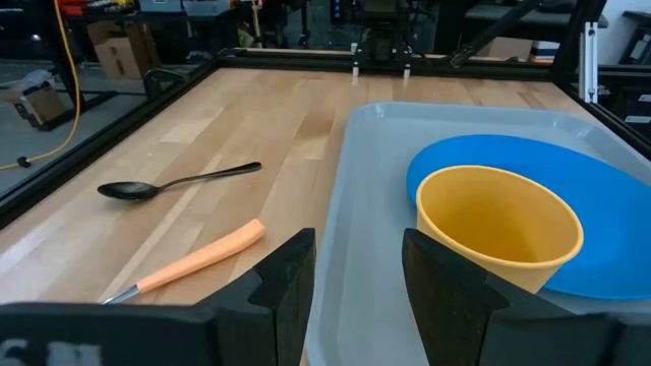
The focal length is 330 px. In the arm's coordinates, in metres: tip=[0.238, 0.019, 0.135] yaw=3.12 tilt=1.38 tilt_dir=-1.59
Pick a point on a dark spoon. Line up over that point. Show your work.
Dark spoon: at (130, 190)
Going straight down, the gripper lands: below the image
Error right in the image ≈ -0.213 m
Error up in the image ≈ 0.201 m
Image right, in the arm's axes = (cos(yaw), sin(yaw)) = (cos(3.12), sin(3.12)) = (-1.000, 0.022)
Image up, in the arm's axes = (-sin(yaw), cos(yaw)) = (-0.022, -1.000)
Move = error right × image right + error up × image up = -0.213 × (-1.000, 0.022) + 0.201 × (-0.022, -1.000) = (0.209, -0.206) m
New position = tip + move = (0.238, 0.019) + (0.209, -0.206) = (0.447, -0.187) m
Length of the move = √(0.209² + (-0.206)²) = 0.293 m
Lined up before the move (within 0.02 m)? 0.293 ≥ 0.02, so no
